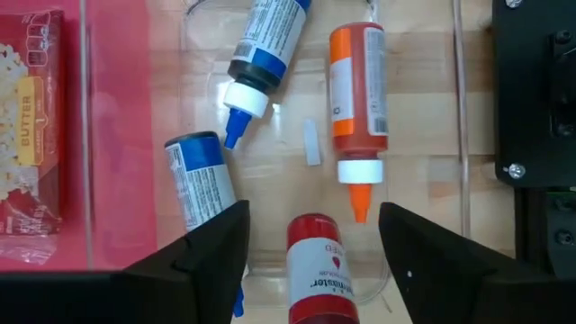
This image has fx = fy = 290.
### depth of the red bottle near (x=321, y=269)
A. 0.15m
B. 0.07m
A.

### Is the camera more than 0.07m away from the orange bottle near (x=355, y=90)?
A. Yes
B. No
A.

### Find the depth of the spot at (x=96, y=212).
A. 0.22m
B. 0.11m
A.

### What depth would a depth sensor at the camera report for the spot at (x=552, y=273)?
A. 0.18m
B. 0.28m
A.

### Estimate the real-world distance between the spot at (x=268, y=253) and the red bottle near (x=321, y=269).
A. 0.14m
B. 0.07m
B.

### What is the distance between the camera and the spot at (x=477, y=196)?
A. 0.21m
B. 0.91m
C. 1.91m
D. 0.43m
A.

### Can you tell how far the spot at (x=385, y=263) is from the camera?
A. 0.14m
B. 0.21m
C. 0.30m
B.

